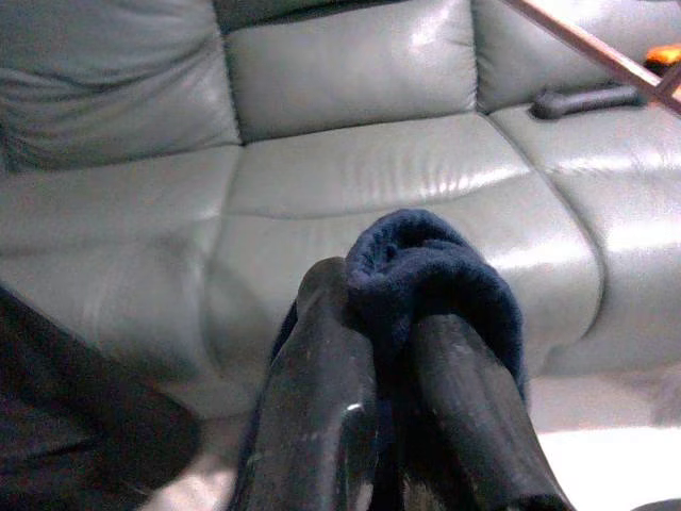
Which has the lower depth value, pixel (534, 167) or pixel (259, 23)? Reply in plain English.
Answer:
Between pixel (534, 167) and pixel (259, 23), the one that comes first in depth is pixel (534, 167).
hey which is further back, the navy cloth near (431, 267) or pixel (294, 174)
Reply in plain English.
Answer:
Of the navy cloth near (431, 267) and pixel (294, 174), the more remote from the camera is pixel (294, 174).
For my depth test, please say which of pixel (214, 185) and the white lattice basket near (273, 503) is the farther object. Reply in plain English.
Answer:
I can't see the white lattice basket here.
